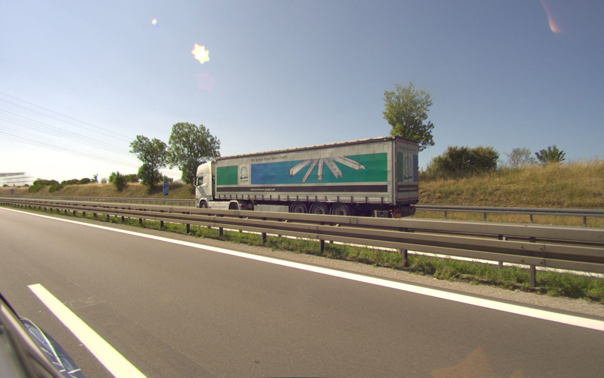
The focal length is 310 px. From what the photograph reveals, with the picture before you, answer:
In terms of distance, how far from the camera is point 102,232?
11998mm

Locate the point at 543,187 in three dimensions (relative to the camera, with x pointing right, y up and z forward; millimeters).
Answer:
(14484, 1, 18452)

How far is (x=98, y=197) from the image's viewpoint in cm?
6336

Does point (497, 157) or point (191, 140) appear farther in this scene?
point (191, 140)

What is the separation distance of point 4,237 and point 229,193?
39.3ft

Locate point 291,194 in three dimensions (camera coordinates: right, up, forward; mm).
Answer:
(-336, -380, 17467)

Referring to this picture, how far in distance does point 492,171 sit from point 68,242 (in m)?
24.1

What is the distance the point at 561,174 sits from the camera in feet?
63.9

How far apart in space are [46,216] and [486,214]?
92.0 ft

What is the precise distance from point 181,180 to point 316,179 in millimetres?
33219

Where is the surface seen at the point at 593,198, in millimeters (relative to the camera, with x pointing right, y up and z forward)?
(15438, -553, 16365)

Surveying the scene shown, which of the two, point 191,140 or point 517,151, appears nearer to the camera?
point 517,151

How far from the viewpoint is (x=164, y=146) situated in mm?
52097

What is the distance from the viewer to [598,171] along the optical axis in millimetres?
18349

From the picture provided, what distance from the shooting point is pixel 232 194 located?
2169cm

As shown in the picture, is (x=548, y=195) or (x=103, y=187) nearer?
(x=548, y=195)

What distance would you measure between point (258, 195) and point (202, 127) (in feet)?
93.5

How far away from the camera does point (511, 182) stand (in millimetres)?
20095

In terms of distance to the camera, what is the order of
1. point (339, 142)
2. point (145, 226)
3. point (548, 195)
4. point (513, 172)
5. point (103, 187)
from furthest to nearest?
point (103, 187), point (513, 172), point (548, 195), point (339, 142), point (145, 226)

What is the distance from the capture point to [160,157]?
5235cm

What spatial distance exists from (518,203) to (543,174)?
3.08 m

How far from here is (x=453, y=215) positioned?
13.7 metres

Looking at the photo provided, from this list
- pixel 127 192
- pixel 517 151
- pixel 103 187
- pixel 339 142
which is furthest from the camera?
pixel 103 187
